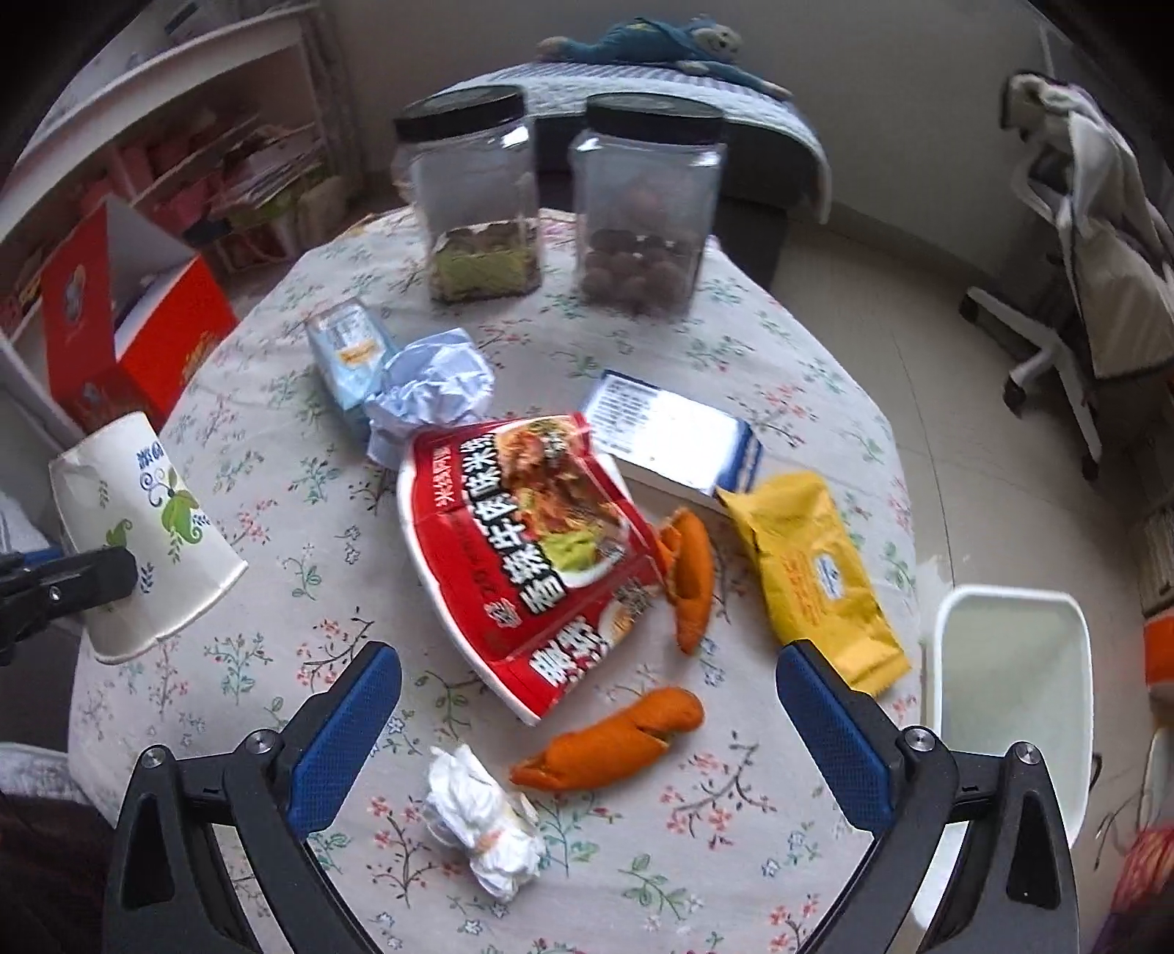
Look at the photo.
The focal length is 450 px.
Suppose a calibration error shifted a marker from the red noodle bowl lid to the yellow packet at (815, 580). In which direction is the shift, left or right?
Right.

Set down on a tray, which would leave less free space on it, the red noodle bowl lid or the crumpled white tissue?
The red noodle bowl lid.

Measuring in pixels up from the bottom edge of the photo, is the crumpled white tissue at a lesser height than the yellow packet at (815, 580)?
Yes.

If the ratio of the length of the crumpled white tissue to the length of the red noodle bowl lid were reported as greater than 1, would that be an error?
Yes.

